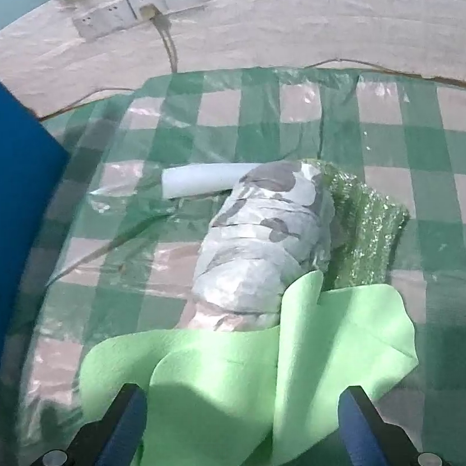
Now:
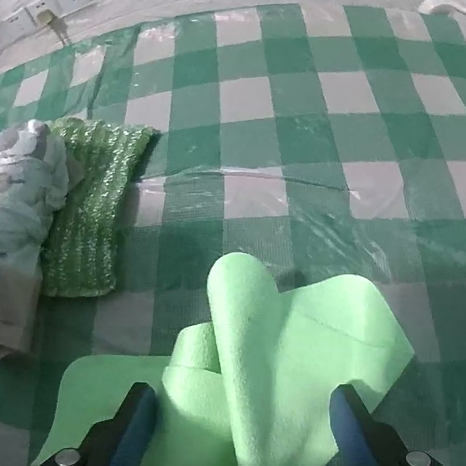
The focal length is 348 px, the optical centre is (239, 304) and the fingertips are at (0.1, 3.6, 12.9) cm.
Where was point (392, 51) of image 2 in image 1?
out of view
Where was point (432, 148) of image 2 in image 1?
out of view
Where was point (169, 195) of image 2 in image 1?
[429, 294]
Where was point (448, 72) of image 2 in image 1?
out of view
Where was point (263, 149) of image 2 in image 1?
out of view
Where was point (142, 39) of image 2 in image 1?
[362, 91]
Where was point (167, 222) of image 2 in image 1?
[430, 322]
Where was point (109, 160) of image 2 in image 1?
[368, 231]
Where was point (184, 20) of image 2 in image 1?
[406, 84]
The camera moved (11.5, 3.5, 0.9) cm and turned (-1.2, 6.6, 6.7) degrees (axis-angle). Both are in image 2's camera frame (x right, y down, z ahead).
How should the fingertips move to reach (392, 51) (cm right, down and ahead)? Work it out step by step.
Same point in image 1: out of view, so can't triangulate
Depth by eye ≈ 16.4 cm
Right of the camera ≈ 9.9 cm
Down from the camera ≈ -16.3 cm
Offset = (right, down, depth) - fingertips = (9.9, -16.3, 16.4) - (0.1, 3.6, 12.9) = (9.8, -19.9, 3.5) cm
Between the fingers? no
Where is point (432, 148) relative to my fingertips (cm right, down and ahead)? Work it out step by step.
Same point in image 1: out of view, so can't triangulate
Depth by eye ≈ 15.0 cm
Right of the camera ≈ 10.3 cm
Down from the camera ≈ -8.2 cm
Offset = (right, down, depth) - fingertips = (10.3, -8.2, 15.0) - (0.1, 3.6, 12.9) = (10.2, -11.8, 2.1) cm
Between the fingers? no
